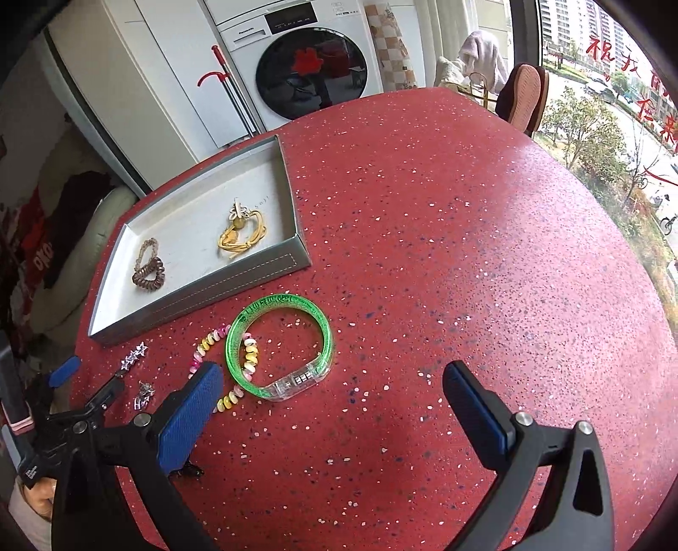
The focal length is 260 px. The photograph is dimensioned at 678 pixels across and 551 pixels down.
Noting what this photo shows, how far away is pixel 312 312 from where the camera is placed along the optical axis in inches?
6.94

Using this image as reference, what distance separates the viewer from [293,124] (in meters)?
0.382

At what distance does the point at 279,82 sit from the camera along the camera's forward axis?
0.863 m

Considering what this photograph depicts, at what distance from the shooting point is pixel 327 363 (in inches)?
6.18

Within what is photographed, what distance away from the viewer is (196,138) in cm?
87.4

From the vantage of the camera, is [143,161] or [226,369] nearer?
[226,369]

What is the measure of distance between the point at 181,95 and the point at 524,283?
4.318ft

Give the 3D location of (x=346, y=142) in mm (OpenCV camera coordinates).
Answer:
(19, -192, 303)

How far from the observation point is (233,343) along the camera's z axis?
17.1 centimetres

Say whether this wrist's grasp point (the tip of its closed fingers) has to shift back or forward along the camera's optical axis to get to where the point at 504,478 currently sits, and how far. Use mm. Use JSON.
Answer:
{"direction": "back", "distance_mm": 88}

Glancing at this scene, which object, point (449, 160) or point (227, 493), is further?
point (449, 160)

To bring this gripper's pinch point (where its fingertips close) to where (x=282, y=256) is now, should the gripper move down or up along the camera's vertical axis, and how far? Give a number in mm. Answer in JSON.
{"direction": "up", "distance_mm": 61}

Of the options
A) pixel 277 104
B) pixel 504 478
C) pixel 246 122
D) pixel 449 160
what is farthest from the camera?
pixel 277 104

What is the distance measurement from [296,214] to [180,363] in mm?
165

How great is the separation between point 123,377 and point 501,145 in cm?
52.2

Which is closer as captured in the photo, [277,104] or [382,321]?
[382,321]

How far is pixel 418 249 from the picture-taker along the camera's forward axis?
0.636 ft

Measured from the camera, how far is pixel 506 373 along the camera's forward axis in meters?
0.132

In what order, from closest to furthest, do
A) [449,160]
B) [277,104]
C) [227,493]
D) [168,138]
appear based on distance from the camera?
[227,493], [449,160], [168,138], [277,104]

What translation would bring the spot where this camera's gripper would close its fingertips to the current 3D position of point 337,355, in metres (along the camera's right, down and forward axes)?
(0.003, 0.008, 0.040)

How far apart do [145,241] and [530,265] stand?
0.453 m

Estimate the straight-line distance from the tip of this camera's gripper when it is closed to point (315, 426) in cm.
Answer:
5.5

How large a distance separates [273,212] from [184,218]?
0.158 metres

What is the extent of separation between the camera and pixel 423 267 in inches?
7.29

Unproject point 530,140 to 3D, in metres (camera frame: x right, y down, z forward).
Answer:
(0.266, -0.199, 0.229)

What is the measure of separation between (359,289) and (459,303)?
7.3 centimetres

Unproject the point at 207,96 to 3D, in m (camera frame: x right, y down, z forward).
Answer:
(-0.573, -0.884, 0.847)
